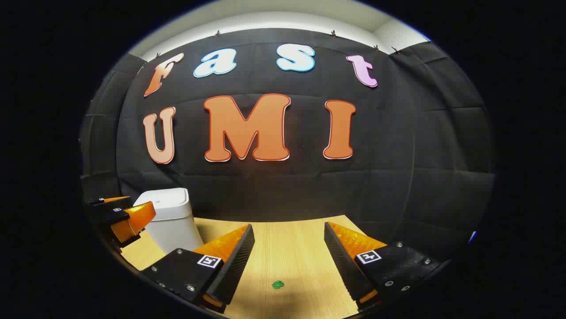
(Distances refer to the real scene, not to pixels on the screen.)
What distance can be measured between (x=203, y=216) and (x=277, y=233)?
0.39 metres

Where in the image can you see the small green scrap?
(278, 285)

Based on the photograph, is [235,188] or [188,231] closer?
[188,231]

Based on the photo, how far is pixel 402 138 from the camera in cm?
57.2

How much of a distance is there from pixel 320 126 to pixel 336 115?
10.7 centimetres

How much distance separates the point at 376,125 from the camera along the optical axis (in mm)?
632

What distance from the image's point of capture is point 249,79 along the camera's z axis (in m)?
0.51

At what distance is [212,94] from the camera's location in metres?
0.49

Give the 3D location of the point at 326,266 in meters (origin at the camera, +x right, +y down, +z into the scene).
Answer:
(0.137, 0.371, 0.320)

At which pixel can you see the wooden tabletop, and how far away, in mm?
(287, 247), 435 mm

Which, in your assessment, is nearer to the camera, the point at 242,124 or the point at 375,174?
the point at 242,124

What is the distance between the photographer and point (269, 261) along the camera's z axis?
1.173ft

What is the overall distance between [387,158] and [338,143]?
0.34 meters

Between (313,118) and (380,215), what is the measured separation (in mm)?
738

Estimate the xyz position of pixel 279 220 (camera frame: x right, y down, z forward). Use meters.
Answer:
(-0.020, 0.316, 0.632)

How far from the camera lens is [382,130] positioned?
0.64 metres

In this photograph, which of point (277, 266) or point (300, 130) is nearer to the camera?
point (277, 266)

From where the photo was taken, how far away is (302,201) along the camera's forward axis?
0.63 meters

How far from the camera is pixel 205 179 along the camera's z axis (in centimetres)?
55.5
